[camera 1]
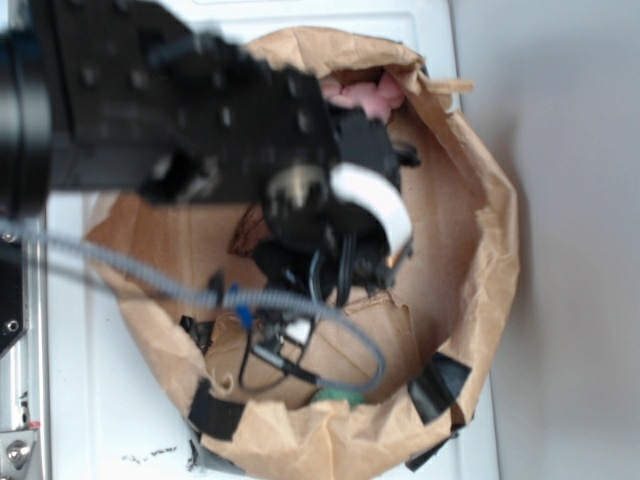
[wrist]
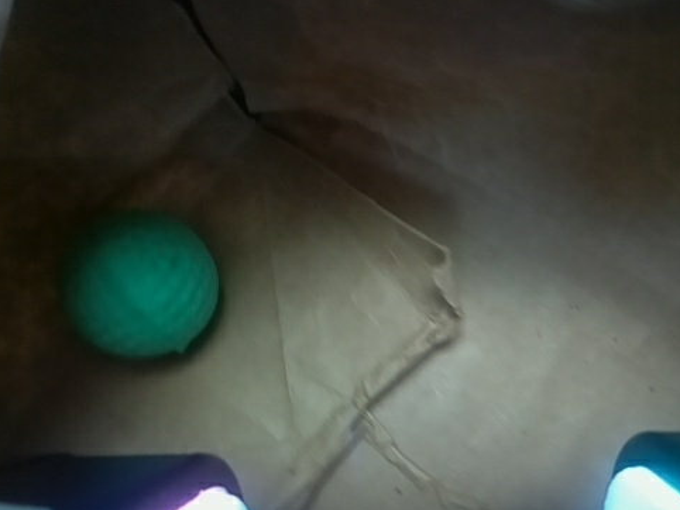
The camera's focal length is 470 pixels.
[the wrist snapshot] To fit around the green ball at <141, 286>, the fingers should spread 3.8 cm.
